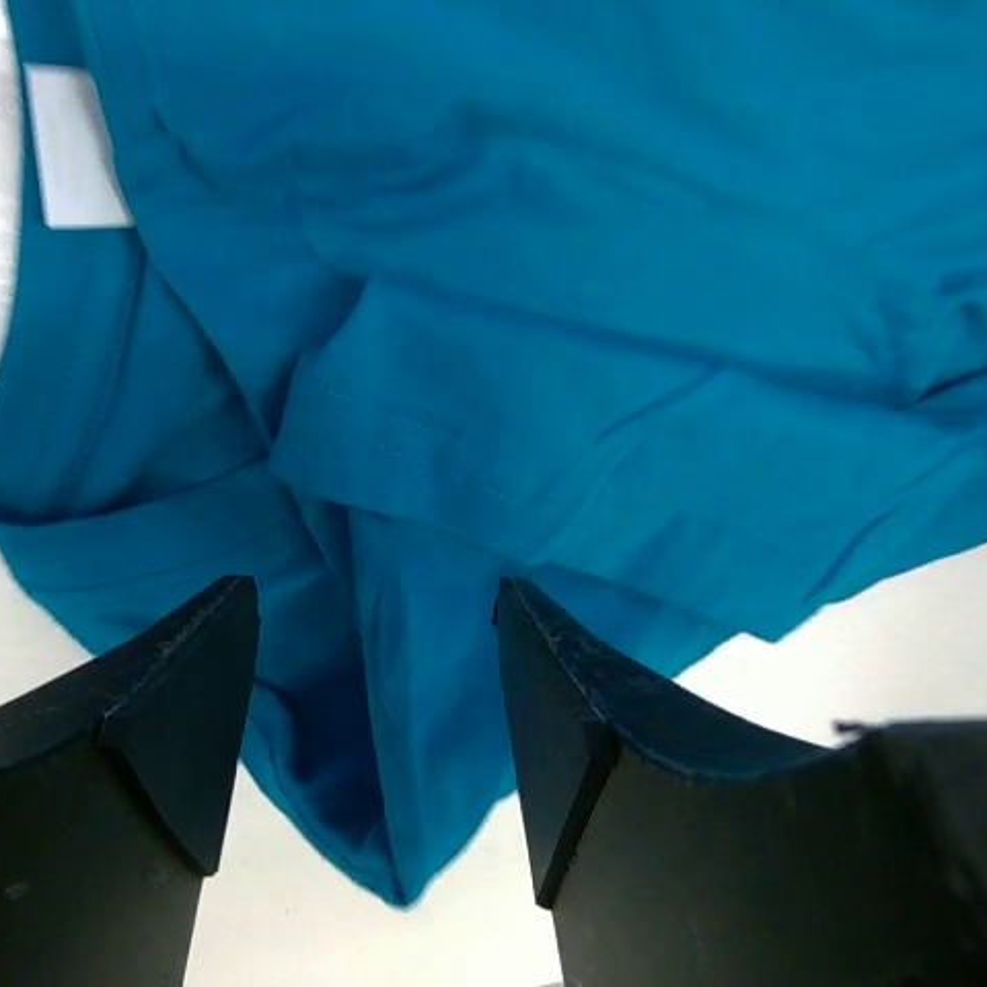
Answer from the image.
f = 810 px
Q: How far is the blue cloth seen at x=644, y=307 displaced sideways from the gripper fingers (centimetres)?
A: Roughly 6.2cm right.
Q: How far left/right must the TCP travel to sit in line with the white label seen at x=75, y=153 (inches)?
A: 2.1in left, roughly.
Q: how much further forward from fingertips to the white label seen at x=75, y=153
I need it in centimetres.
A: Looks like 5.6cm.
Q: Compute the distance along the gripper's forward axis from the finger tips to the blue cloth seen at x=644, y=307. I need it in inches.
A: 2.9in.
